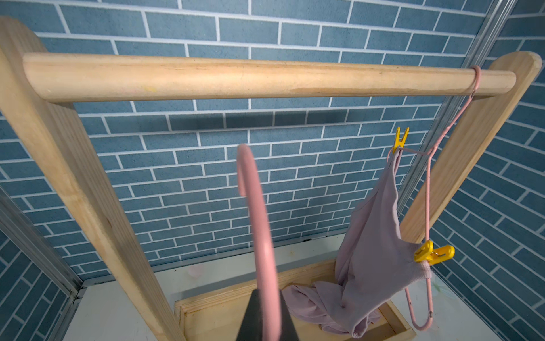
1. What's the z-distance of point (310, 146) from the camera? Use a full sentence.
From the viewpoint of this photo, point (310, 146) is 0.554 m away.
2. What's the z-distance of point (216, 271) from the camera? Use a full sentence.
From the viewpoint of this photo, point (216, 271) is 0.618 m away.
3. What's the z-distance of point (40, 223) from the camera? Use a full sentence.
From the viewpoint of this photo, point (40, 223) is 0.471 m away.
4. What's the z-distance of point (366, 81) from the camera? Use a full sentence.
From the viewpoint of this photo, point (366, 81) is 0.187 m away.
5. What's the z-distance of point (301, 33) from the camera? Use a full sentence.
From the viewpoint of this photo, point (301, 33) is 0.396 m away.
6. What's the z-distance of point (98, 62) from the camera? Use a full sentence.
From the viewpoint of this photo, point (98, 62) is 0.127 m away.
